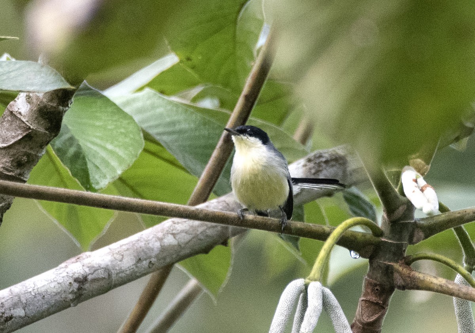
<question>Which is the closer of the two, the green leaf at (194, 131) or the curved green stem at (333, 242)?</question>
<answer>curved green stem</answer>
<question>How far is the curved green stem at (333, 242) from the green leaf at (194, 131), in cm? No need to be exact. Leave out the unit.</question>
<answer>23</answer>
